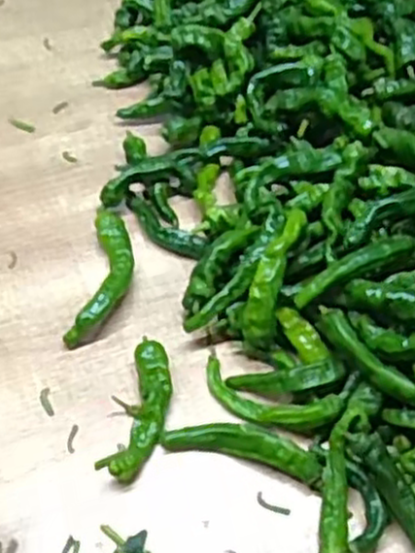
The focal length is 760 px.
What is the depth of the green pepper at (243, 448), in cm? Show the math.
Edges: (164, 432), (322, 471)
Real span: about 12.8 cm
Span in pixels = sqrt((322 - 164)^2 + (471 - 432)^2) = 163 px
Depth = focal length * real span / span in pixels = 760 * 12.8 / 163 = 59.7 cm
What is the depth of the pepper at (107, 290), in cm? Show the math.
Edges: (116, 211), (80, 346)
Real span: about 12.8 cm
Span in pixels = sqrt((116 - 80)^2 + (346 - 211)^2) = 140 px
Depth = focal length * real span / span in pixels = 760 * 12.8 / 140 = 69.5 cm
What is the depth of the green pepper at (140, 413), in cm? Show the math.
Edges: (161, 344), (118, 482)
Real span: about 11.6 cm
Span in pixels = sqrt((161 - 118)^2 + (482 - 344)^2) = 145 px
Depth = focal length * real span / span in pixels = 760 * 11.6 / 145 = 60.8 cm
